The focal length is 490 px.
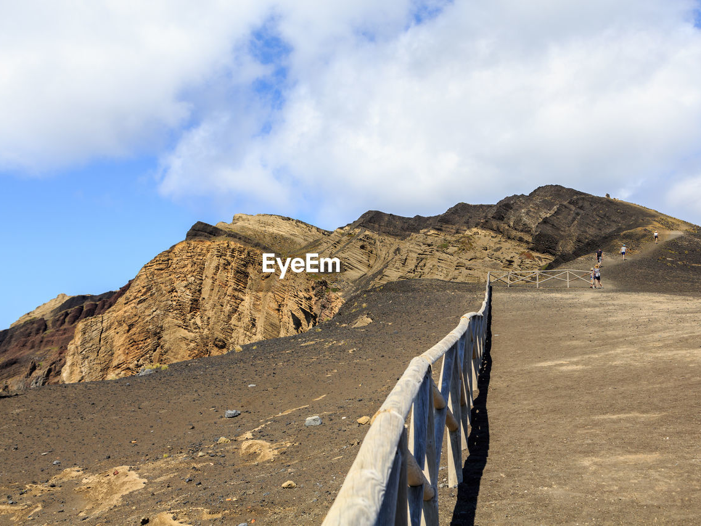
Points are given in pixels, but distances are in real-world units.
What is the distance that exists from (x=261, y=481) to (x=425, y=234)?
156 feet

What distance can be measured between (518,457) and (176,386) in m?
12.5

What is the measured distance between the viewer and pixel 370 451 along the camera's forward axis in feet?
6.70

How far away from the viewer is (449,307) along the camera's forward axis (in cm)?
2126

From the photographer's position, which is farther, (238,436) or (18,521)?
(238,436)

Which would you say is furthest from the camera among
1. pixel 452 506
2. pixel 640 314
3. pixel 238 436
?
pixel 640 314

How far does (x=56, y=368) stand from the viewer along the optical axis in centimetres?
5548

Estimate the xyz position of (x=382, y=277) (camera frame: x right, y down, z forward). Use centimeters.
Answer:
(300, 133, 4535)

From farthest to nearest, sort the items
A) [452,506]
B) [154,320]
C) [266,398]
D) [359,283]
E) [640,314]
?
1. [359,283]
2. [154,320]
3. [640,314]
4. [266,398]
5. [452,506]

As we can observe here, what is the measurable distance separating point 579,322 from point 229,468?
40.2 feet

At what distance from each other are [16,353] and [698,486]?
92.3 m

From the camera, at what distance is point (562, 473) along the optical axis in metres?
4.68

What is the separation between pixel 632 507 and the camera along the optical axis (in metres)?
3.83

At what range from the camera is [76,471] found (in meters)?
10.0

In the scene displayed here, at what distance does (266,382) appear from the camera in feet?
45.9

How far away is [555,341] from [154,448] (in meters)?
10.1

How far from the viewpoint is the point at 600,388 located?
7.50 meters

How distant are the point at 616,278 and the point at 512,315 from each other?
1572 centimetres

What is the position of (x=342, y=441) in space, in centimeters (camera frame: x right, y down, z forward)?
(-12, 273, 744)

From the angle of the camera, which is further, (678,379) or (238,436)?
(238,436)

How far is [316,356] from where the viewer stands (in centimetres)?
1599

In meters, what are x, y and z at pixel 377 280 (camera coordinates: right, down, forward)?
(2.48, 1.61, 45.23)

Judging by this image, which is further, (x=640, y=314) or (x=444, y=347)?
(x=640, y=314)
